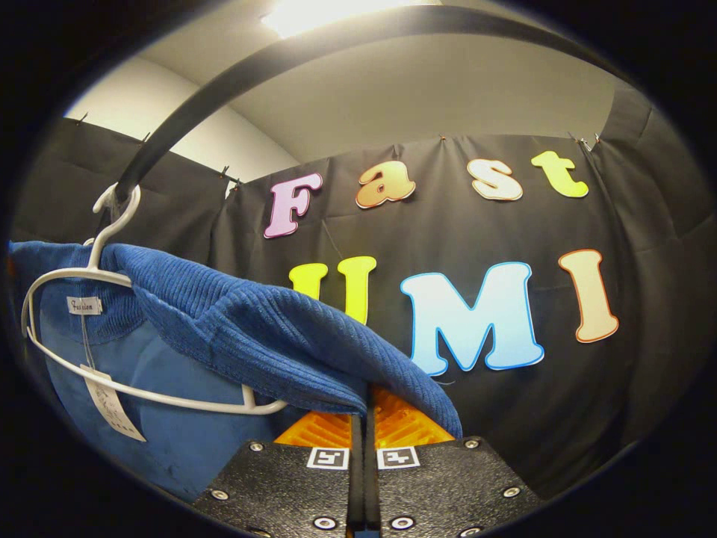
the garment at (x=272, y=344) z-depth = 0.111 meters
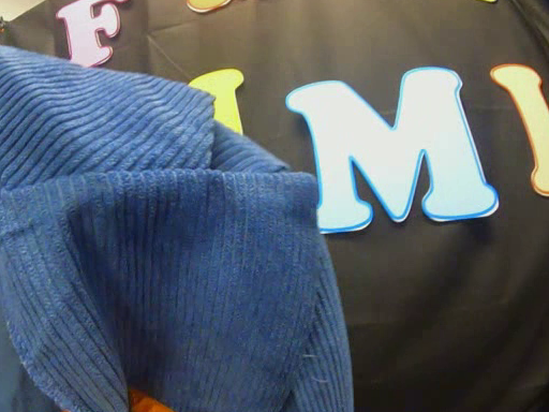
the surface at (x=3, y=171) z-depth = 0.086 meters
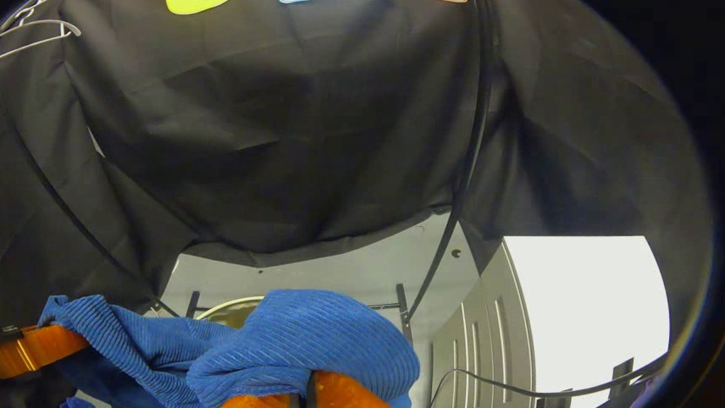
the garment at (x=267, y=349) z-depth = 0.096 meters
